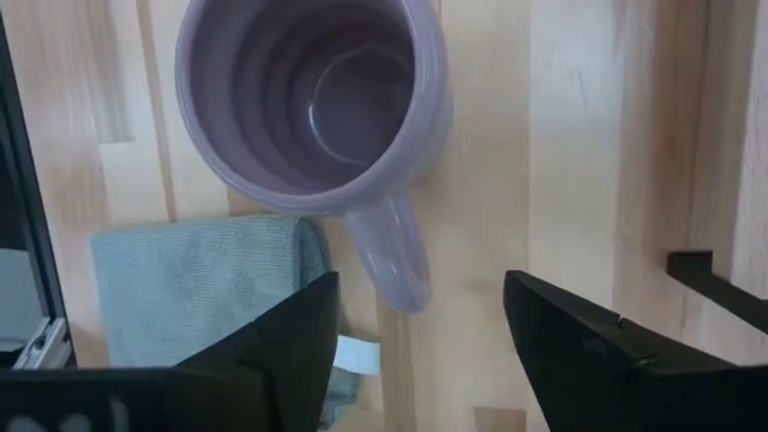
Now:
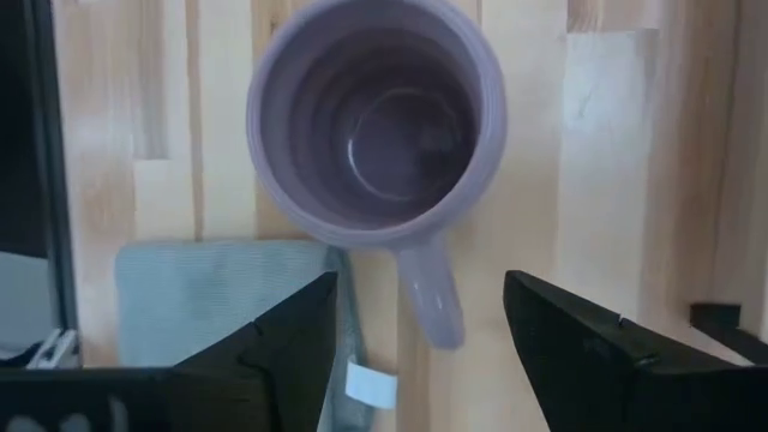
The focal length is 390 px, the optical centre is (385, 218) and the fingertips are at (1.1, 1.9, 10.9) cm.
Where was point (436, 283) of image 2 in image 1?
[388, 246]
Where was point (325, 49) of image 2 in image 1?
[257, 11]
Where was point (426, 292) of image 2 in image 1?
[379, 255]
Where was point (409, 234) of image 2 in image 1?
[353, 195]
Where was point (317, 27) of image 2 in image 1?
out of view
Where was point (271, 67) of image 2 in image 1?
[195, 31]
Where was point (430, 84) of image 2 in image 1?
[387, 40]
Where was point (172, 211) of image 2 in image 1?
[143, 193]
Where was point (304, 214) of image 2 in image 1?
[252, 186]
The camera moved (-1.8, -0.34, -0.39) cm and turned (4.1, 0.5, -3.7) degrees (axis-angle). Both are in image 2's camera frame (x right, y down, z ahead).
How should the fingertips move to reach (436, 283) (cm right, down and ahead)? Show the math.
Same point in image 1: (388, 246)
Lens distortion: small
Without the rotation = (388, 246) rotated by (-4.1, -0.5, 3.7) degrees = (382, 274)
Parallax in x = 382 − 436 = -54 px
Pixels from centre = 382 − 385 = -3 px
Depth = (focal length × move right − pixels from centre × move ahead) / parallax = (390 × (-1.8) − (-3) × (-0.39)) / (-54) = (-702 − 1.17) / (-54) = -703.17 / (-54) = 13.0 cm
Right of the camera = (x − centre x) × depth / focal length = (436 − 385) × 13.0 / 390 = 1.7 cm
Down from the camera = (y − centre y) × depth / focal length = (283 − 218) × 13.0 / 390 = 2.2 cm
Offset = (right, down, depth) − fingertips = (1.7, 2.2, 13.0) − (1.1, 1.9, 10.9) = (0.6, 0.3, 2.1) cm
Between the fingers? no
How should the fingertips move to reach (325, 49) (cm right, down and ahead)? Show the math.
Same point in image 1: (257, 11)
Lens distortion: small
Without the rotation = (257, 11) rotated by (-4.1, -0.5, 3.7) degrees = (270, 37)
Parallax in x = 270 − 325 = -55 px
Pixels from centre = 270 − 385 = -115 px
Depth = (focal length × move right − pixels from centre × move ahead) / parallax = (390 × (-1.8) − (-115) × (-0.39)) / (-55) = (-702 − 44.85) / (-55) = -746.85 / (-55) = 13.6 cm
Right of the camera = (x − centre x) × depth / focal length = (325 − 385) × 13.6 / 390 = -2.1 cm
Down from the camera = (y − centre y) × depth / focal length = (49 − 218) × 13.6 / 390 = -5.9 cm
Offset = (right, down, depth) − fingertips = (-2.1, -5.9, 13.6) − (1.1, 1.9, 10.9) = (-3.2, -7.8, 2.7) cm
Between the fingers? no
